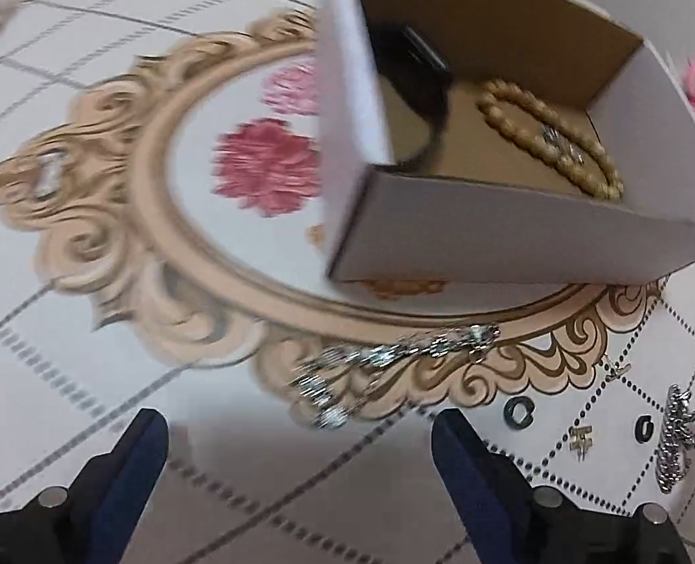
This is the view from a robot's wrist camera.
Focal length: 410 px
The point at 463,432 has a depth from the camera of 100mm.
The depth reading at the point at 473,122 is 186mm.
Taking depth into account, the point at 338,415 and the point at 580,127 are 212mm apart.
